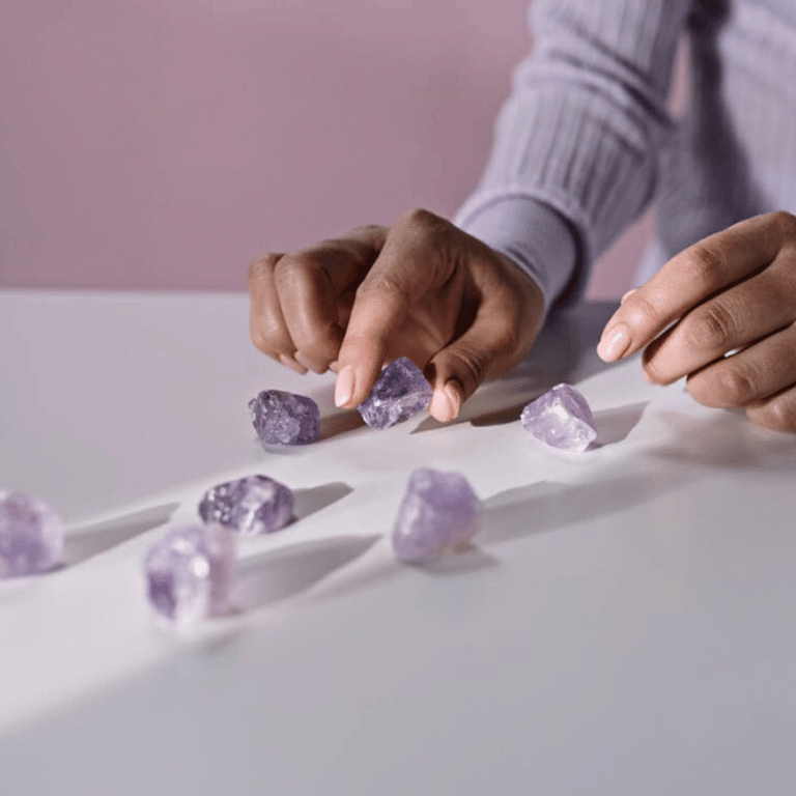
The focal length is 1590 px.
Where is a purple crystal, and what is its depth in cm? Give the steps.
Pixel: (191, 573)
Opposite edges: (168, 618), (215, 526)
Span in the image = √((215 - 168)² + (618 - 526)²) = 103 px
Actual span ≈ 2.6 cm
Depth = focal length · actual span / span in the image = 1590 · 2.6 / 103 = 40.1 cm
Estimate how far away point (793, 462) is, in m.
0.492
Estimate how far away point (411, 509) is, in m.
0.427
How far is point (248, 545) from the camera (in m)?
0.437
